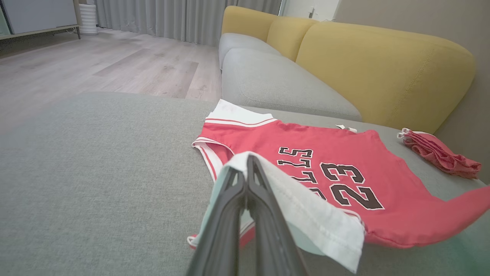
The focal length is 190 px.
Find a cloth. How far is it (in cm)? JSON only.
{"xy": [422, 142], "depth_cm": 43.7}
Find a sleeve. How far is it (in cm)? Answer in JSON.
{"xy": [232, 123], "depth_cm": 36.6}
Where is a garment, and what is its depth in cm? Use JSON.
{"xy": [341, 162], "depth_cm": 34.8}
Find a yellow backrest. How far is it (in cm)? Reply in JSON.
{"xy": [400, 72], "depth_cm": 69.0}
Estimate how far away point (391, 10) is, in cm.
108.3
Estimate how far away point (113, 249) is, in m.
0.178
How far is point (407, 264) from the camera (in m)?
0.228
